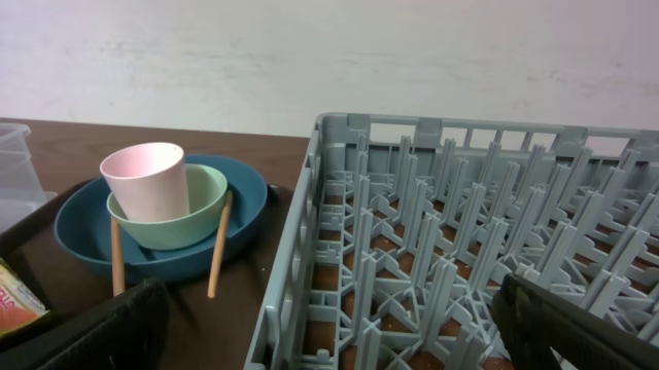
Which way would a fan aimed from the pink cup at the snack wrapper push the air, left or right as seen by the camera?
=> Left.
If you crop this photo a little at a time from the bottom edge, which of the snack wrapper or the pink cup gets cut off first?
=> The snack wrapper.
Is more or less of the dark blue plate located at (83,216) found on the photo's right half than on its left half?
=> Less.
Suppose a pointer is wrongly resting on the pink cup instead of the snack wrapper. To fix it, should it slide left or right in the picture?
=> Left.
